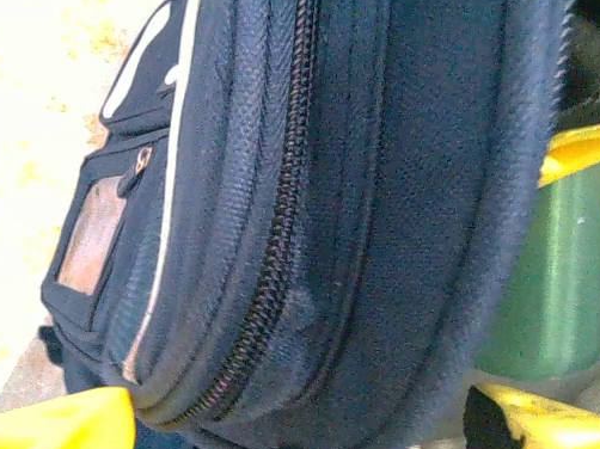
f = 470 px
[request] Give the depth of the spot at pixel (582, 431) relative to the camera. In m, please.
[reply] 0.070 m
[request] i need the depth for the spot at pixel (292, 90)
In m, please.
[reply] 0.073 m
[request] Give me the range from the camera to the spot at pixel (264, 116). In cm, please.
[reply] 7.4 cm
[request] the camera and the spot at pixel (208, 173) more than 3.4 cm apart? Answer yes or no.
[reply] yes
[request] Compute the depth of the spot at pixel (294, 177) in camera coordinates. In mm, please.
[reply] 75 mm
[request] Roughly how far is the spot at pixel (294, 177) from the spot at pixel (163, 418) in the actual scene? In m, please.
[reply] 0.063 m
